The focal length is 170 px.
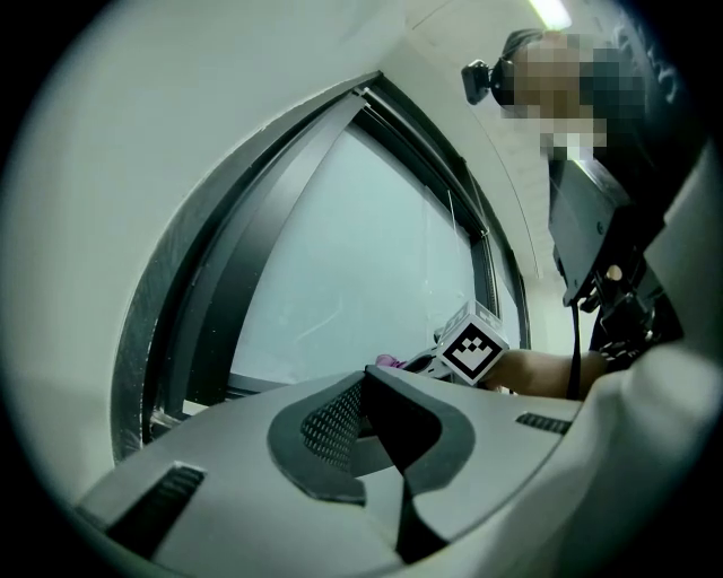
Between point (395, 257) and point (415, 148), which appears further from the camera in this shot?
point (415, 148)

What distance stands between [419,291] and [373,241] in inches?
7.15

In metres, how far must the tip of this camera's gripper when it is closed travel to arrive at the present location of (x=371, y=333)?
0.20

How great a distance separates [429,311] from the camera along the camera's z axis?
0.45 metres

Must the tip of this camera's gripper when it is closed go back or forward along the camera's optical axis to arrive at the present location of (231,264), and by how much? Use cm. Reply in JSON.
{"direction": "forward", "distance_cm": 2.6}

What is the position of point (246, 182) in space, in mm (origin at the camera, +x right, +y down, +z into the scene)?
(-133, -122, 154)

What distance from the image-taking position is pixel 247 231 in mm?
148

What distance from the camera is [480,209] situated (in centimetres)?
89.0

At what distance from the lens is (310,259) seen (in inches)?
10.53

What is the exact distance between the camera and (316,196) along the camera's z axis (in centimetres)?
29.7

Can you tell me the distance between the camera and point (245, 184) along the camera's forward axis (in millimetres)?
154

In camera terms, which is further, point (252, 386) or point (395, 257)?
point (395, 257)

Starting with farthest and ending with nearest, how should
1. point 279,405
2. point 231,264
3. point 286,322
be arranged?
point 286,322 → point 231,264 → point 279,405

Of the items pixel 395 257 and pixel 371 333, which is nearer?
pixel 371 333

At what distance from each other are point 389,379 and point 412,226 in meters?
0.48

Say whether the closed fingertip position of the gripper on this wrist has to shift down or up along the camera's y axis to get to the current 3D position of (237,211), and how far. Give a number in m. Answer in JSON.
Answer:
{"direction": "up", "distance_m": 0.134}

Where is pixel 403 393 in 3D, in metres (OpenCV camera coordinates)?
(0.020, 0.051, 0.073)

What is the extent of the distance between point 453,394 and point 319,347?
0.700 ft

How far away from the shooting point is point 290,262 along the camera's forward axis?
246mm

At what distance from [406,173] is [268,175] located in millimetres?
545

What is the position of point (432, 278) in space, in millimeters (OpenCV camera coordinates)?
(204, -31, 486)

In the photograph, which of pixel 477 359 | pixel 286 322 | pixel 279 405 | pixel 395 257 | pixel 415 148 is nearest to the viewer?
pixel 279 405

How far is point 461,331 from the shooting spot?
0.553 ft

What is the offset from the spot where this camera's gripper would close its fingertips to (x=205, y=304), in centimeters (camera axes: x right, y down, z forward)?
(-14.6, -4.0, 0.7)

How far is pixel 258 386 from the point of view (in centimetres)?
18.0

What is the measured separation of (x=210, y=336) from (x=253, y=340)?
84 millimetres

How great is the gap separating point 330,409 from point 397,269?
1.163 feet
